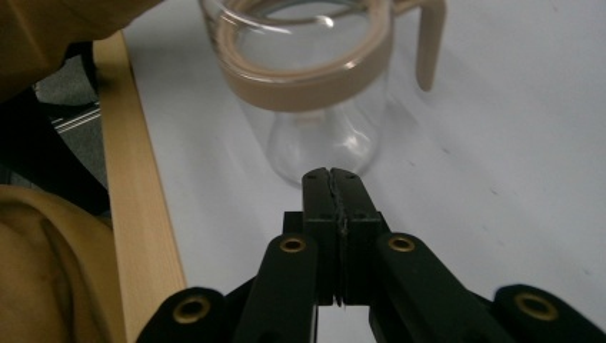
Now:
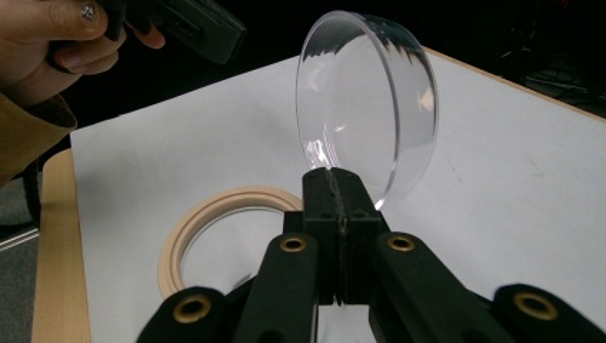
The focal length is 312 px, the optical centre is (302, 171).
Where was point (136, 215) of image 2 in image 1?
[183, 51]
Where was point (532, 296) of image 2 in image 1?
on the gripper
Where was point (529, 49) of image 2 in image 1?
out of view
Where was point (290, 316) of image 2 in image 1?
on the gripper
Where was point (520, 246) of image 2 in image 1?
out of view
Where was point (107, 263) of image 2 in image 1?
[161, 93]
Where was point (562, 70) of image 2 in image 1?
out of view
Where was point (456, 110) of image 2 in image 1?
out of view
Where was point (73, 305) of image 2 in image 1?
[135, 129]
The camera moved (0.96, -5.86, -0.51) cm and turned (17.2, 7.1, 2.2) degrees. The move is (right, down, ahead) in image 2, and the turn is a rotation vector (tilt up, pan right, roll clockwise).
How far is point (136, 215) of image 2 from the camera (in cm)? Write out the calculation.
Match in image 1: (183, 51)
Lens distortion: small
Corrected for the turn = (183, 51) rotated by (-17.2, -7.1, -2.2) degrees = (143, 152)
Parallax in y = 152 − 215 = -63 px
Pixels from centre = 152 − 171 = -19 px
Depth = (focal length × move down − pixels from centre × move ahead) ÷ parallax = (312 × (-5.86) − (-19) × (-0.51)) ÷ (-63) = (-1828.32 − 9.69) ÷ (-63) = -1838.01 ÷ (-63) = 29.2 cm
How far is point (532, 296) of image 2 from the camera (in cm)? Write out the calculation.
Match in image 1: it moves with the camera, so can't triangulate
Estimated depth ≈ 5.5 cm
